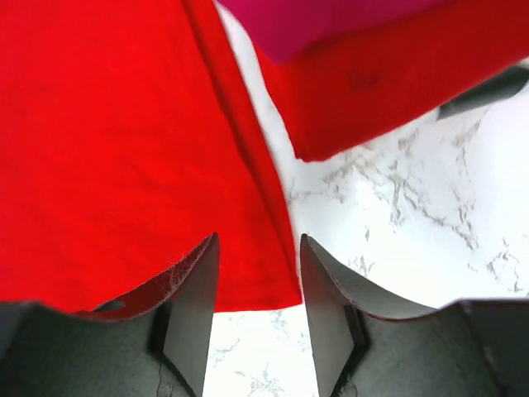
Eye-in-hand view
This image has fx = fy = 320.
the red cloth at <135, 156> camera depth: 0.19 meters
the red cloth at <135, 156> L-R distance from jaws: left 0.07 meters
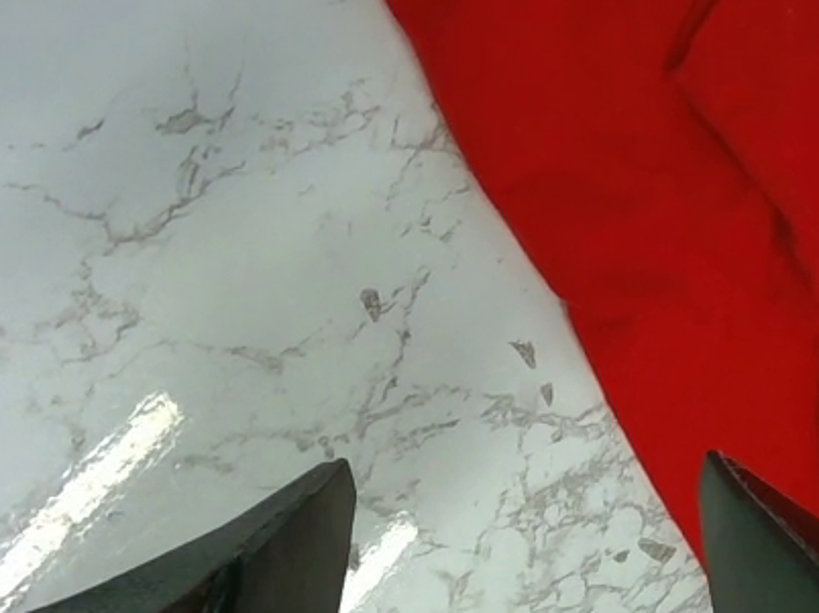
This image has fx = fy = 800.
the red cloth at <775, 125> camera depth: 0.31 meters
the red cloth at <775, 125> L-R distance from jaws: right 0.10 meters
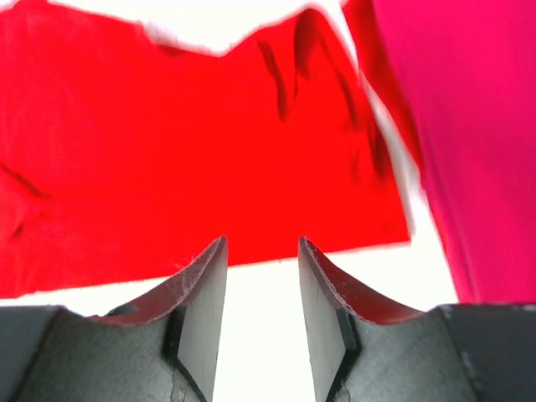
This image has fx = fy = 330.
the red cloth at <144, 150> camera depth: 0.33 meters
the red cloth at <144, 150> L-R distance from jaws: left 0.12 meters
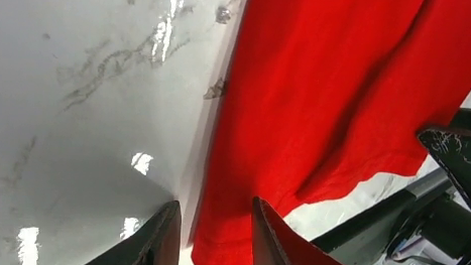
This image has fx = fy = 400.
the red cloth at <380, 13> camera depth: 0.16 meters
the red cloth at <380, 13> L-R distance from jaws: right 0.07 meters
